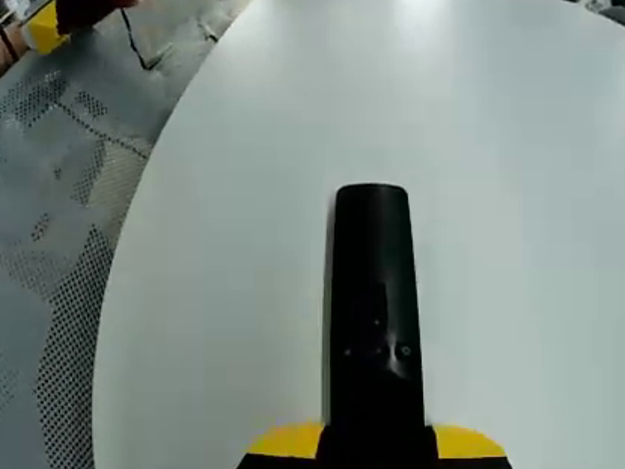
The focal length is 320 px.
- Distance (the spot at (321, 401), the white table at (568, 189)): 19.6 cm
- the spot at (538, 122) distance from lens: 19.0 cm
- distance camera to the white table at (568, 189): 15.6 cm
